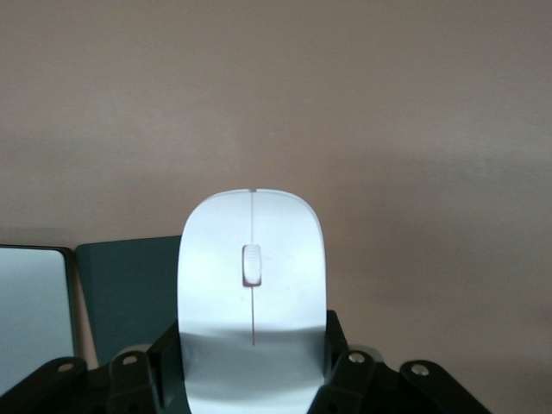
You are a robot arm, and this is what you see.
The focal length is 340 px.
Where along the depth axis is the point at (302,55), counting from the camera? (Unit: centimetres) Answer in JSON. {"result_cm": 30.4}
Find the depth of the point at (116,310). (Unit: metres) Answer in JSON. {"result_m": 0.357}
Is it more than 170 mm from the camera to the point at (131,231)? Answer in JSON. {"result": true}
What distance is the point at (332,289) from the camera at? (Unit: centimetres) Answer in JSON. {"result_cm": 34.0}
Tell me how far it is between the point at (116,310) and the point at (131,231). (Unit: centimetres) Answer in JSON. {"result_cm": 9.1}
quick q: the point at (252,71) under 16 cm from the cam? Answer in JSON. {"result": false}
